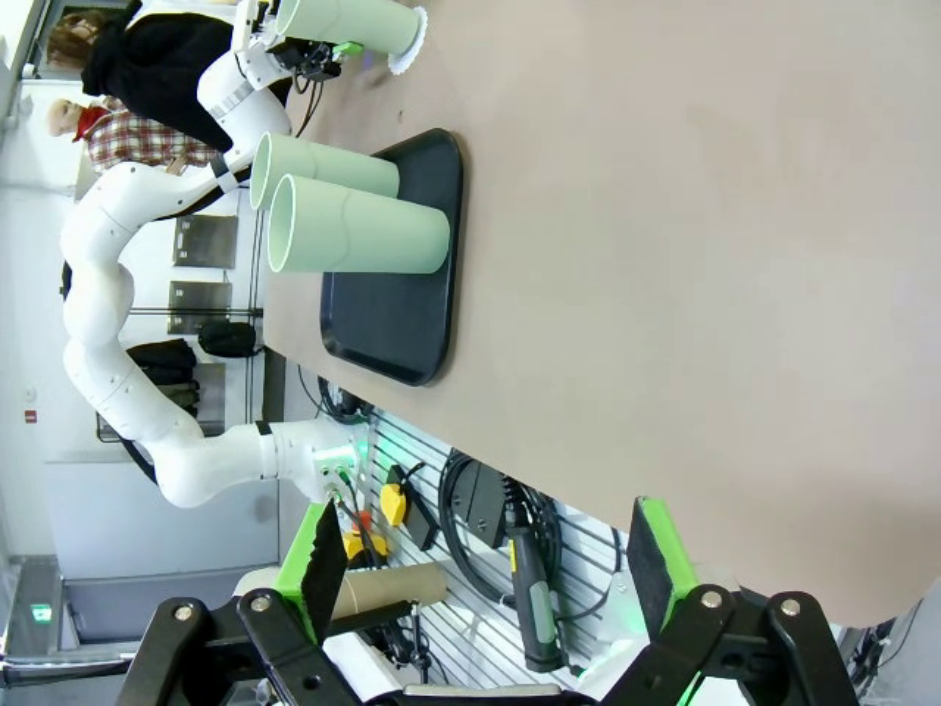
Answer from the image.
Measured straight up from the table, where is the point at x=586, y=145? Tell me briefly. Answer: The point at x=586, y=145 is 0 mm above the table.
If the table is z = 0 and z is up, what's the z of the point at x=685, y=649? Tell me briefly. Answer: Measured up from the table, the point at x=685, y=649 is at 203 mm.
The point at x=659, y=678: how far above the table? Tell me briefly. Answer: The point at x=659, y=678 is 212 mm above the table.
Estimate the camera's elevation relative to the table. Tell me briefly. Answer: The camera is 284 mm above the table.
